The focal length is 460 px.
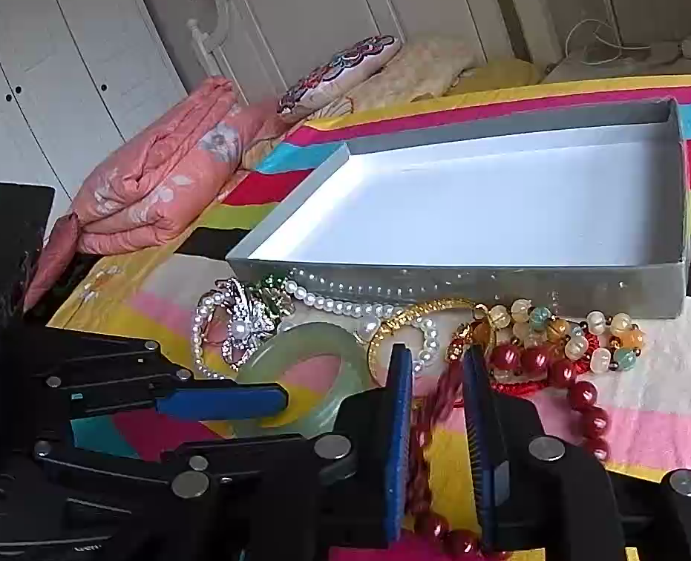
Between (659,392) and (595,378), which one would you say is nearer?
(659,392)

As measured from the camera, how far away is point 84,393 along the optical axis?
17.6 cm

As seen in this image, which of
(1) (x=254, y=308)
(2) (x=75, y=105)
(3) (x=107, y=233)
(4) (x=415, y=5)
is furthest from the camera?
(2) (x=75, y=105)

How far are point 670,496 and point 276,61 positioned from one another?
1805 mm

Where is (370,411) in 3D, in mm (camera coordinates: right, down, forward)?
(5, 28, 95)

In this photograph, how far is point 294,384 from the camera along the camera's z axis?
0.243m

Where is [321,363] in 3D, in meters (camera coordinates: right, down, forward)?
(-0.014, 0.045, 0.247)

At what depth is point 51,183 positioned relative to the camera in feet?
6.179

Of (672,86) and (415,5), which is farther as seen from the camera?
(415,5)

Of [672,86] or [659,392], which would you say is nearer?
[659,392]

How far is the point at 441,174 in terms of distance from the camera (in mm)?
345

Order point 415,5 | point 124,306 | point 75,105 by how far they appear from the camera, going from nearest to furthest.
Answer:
1. point 124,306
2. point 415,5
3. point 75,105

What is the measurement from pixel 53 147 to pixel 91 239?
3.080ft

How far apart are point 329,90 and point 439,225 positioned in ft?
2.774

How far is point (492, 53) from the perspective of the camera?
3.451 feet

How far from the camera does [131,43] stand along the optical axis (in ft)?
6.490

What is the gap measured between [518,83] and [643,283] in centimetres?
88.1

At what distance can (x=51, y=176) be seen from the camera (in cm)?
187.4

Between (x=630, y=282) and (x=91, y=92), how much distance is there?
2440 millimetres

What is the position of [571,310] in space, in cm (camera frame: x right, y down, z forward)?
(9.9, 1.4, 18.4)

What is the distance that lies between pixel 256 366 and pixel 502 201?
18.2 centimetres

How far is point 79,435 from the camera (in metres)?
0.308

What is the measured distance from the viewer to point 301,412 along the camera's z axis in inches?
8.81
